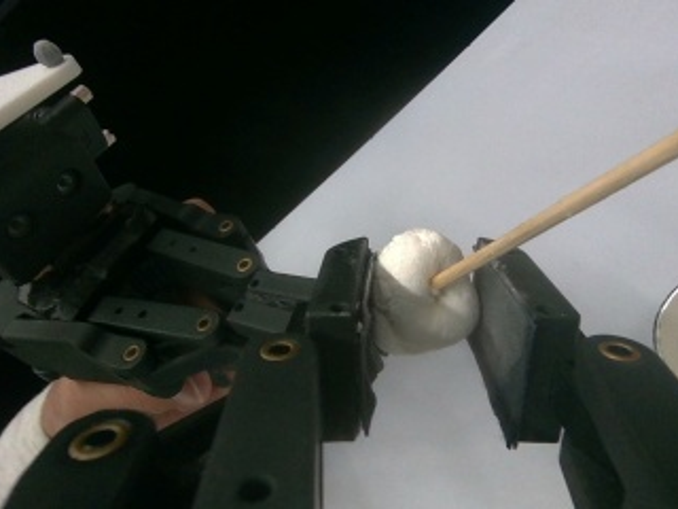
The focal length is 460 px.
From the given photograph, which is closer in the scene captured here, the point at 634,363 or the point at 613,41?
the point at 634,363

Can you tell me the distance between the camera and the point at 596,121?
25.9 centimetres

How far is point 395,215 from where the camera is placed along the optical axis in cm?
33.5

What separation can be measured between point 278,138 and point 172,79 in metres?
0.19

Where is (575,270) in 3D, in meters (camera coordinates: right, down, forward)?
(0.113, 0.008, 0.212)

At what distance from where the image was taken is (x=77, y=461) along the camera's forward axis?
0.05m

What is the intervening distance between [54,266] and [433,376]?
0.17 meters

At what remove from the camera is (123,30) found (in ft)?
2.40

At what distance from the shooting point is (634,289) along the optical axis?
0.615 feet

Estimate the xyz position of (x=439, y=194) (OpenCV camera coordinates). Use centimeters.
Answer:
(7.1, -4.2, 31.6)

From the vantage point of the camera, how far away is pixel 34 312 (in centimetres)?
14.1

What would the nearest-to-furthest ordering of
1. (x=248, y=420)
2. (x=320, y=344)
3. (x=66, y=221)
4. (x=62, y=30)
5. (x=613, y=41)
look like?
(x=248, y=420) < (x=320, y=344) < (x=66, y=221) < (x=613, y=41) < (x=62, y=30)

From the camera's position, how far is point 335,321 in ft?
0.25

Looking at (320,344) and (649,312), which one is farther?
(649,312)

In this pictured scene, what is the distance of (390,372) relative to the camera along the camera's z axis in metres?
0.25

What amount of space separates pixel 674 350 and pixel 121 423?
17.6 cm

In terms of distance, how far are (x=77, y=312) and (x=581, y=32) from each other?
14.12 inches

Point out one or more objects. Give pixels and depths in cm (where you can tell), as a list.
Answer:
- white marshmallow (422,289): 9.5 cm
- skewer (666,151)
